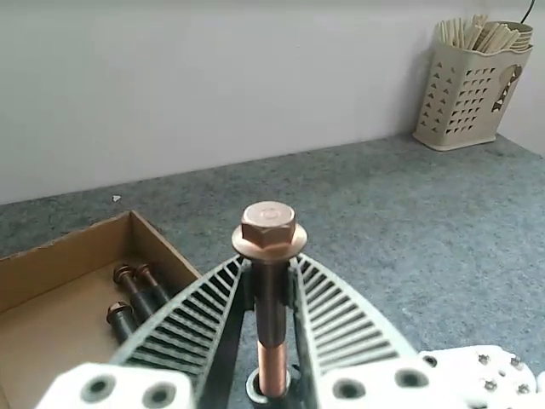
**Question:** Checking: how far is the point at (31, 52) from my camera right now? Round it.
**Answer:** 15 in

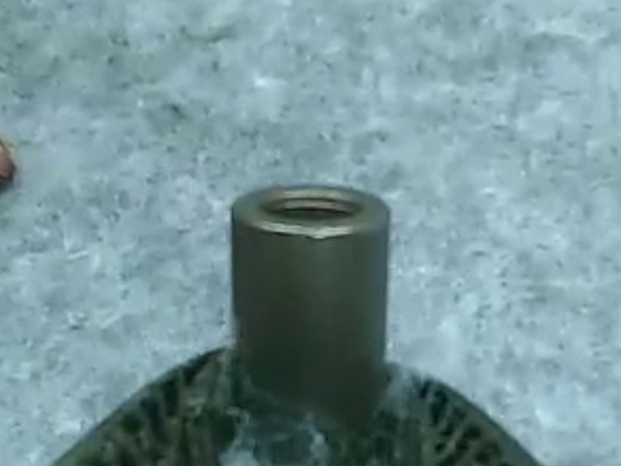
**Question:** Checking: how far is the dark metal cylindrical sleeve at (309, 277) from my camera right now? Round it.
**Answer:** 4 in

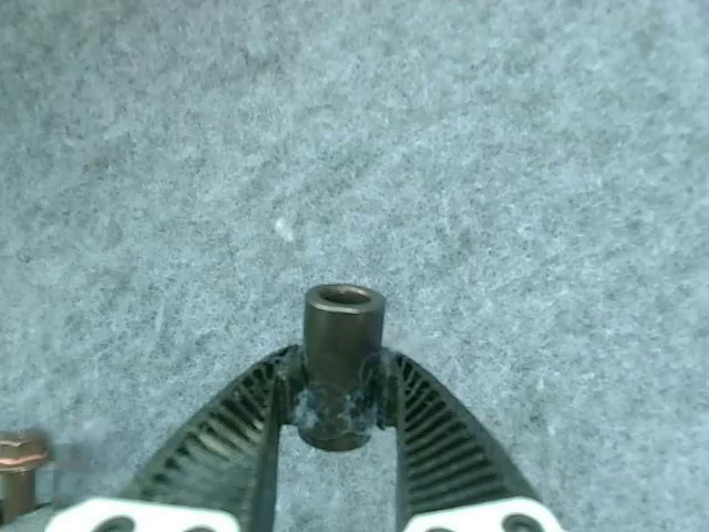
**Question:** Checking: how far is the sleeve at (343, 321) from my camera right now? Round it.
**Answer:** 4 in

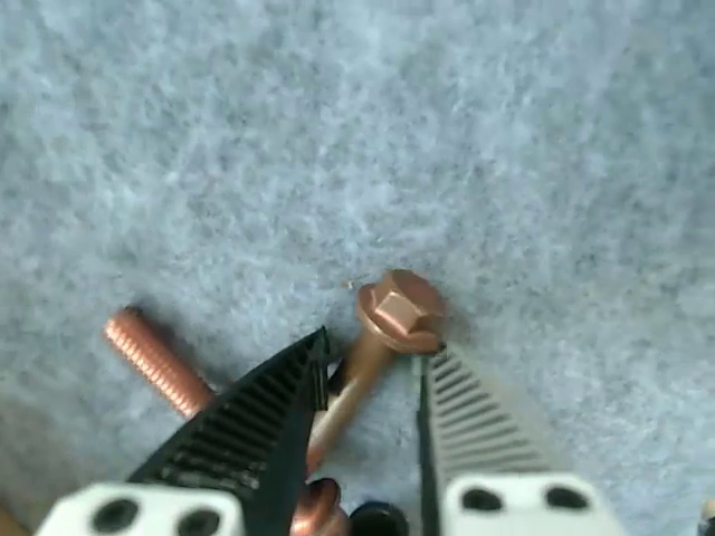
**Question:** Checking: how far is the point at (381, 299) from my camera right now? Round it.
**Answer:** 4 in

